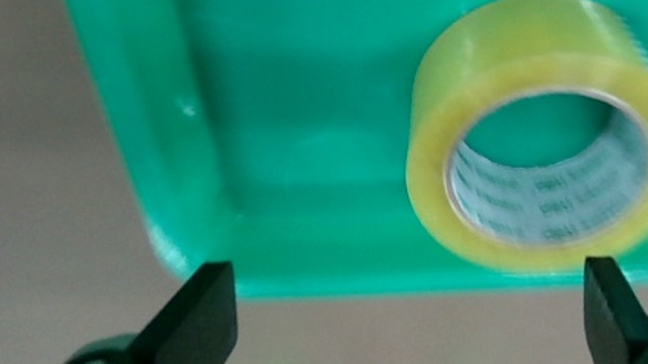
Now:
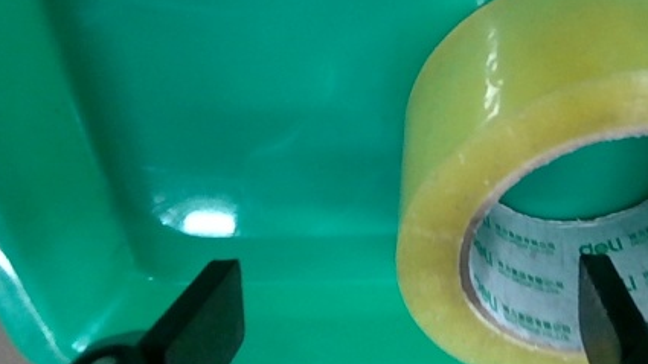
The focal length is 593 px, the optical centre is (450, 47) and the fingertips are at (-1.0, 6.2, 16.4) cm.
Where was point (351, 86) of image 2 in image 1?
[376, 74]
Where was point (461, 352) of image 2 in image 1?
[451, 243]
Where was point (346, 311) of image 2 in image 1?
[378, 235]
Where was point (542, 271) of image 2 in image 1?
[507, 197]
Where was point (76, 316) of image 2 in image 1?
[196, 238]
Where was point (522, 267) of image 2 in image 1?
[493, 194]
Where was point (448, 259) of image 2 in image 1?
[437, 175]
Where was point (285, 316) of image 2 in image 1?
[338, 240]
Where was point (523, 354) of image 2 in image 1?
[492, 246]
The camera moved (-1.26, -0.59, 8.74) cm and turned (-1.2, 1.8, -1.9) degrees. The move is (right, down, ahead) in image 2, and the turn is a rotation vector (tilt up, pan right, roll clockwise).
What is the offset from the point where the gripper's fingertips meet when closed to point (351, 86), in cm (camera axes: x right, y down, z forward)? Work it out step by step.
Match in image 1: (376, 74)
Lens distortion: small
With the camera's turn undone = (376, 74) rotated by (1.2, -1.8, 1.9) degrees = (356, 59)
Shift in y = 59 - 86 = -27 px
Pixels from centre = 59 - 47 = 12 px
Depth = (focal length · move down - pixels from centre · move ahead) / shift = (593 · (-0.59) - 12 · 8.74) / (-27) = (-349.87 - 104.88) / (-27) = -454.75 / (-27) = 16.8 cm
Right of the camera = (x - centre x) · depth / focal length = (351 - 450) · 16.8 / 593 = -2.8 cm
Down from the camera = (y - centre y) · depth / focal length = (86 - 47) · 16.8 / 593 = 1.1 cm
From the fingertips = (right, down, depth) - fingertips = (-2.8, 1.1, 16.8) - (-1.0, 6.2, 16.4) = (-1.8, -5.1, 0.4) cm
Between the fingers? no
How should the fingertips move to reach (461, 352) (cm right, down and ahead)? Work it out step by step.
Match in image 1: (451, 243)
Lens distortion: small
With the camera's turn undone = (451, 243) rotated by (1.2, -1.8, 1.9) degrees = (426, 229)
Shift in y = 229 - 352 = -123 px
Pixels from centre = 229 - 47 = 182 px
Depth = (focal length · move down - pixels from centre · move ahead) / shift = (593 · (-0.59) - 182 · 8.74) / (-123) = (-349.87 - 1590.68) / (-123) = -1940.55 / (-123) = 15.8 cm
Right of the camera = (x - centre x) · depth / focal length = (461 - 450) · 15.8 / 593 = 0.3 cm
Down from the camera = (y - centre y) · depth / focal length = (352 - 47) · 15.8 / 593 = 8.1 cm
From the fingertips = (right, down, depth) - fingertips = (0.3, 8.1, 15.8) - (-1.0, 6.2, 16.4) = (1.3, 1.9, -0.6) cm
Between the fingers? no
